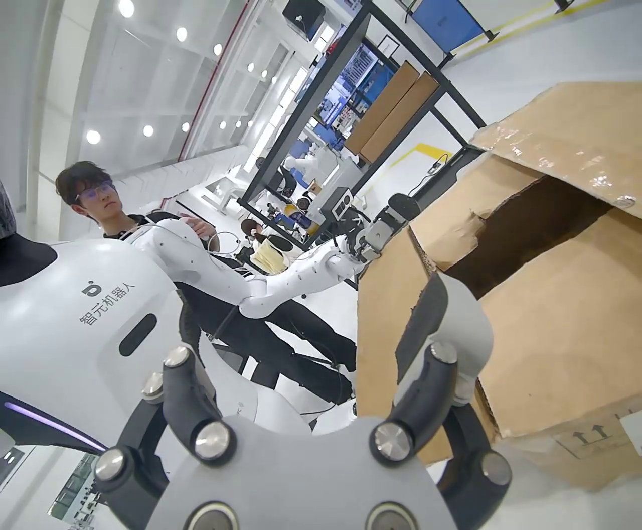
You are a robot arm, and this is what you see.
- Relative to the camera, is the point at (557, 136) farther off than the point at (394, 270)? (Y/N)
- N
- Relative to the camera, is the point at (383, 41) farther off than the point at (522, 356)? (Y/N)
- Y
- Relative to the camera, is the point at (195, 339) farther off than the point at (150, 11)? (Y/N)
- N
- What's the depth to the point at (246, 486)? I need it in inches.
- 1.9 in
- From the point at (394, 270), how far is the point at (557, 136)? I need it in inches.
- 8.5 in
- If you stretched a string from the point at (383, 41) straight to the point at (246, 486), how long would it be? I need it in inches.
- 167.4 in
